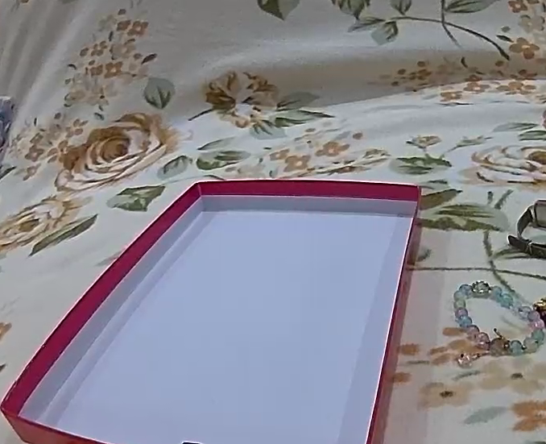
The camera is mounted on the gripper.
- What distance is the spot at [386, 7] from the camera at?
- From where the picture was taken, the spot at [386, 7] is about 65.0 cm away.
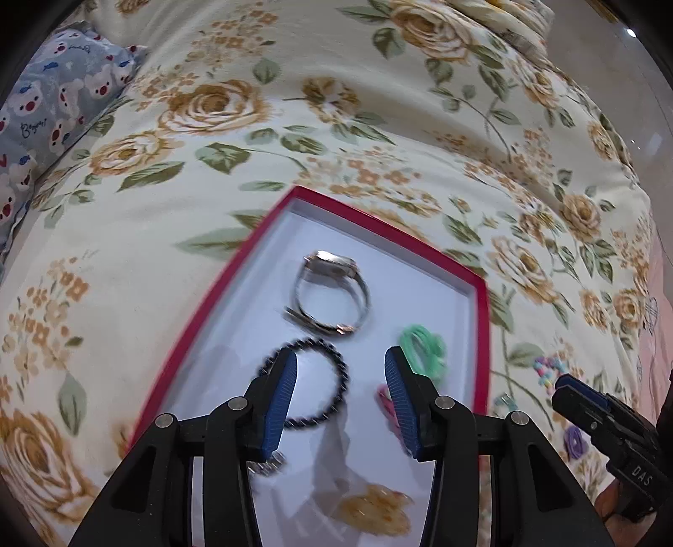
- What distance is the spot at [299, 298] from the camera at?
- From where the picture was taken, the spot at [299, 298] is about 19.5 cm away.
